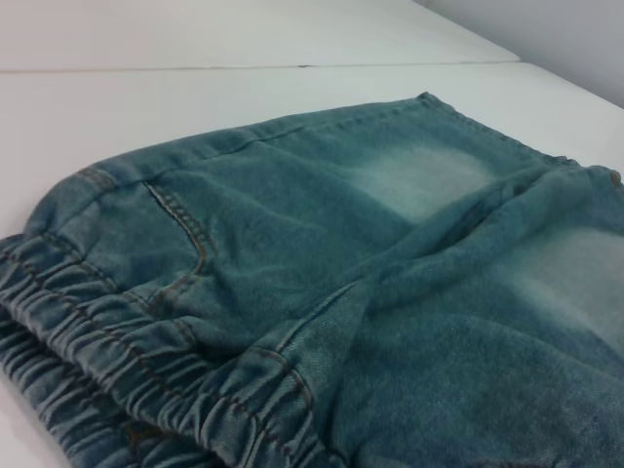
spatial distance the surface at <63, 396> to the surface at <324, 337> (cm): 11
3D distance between the surface at <162, 51> and the waist at <118, 362> (cm): 37
the waist at <118, 362> depth (cm): 23
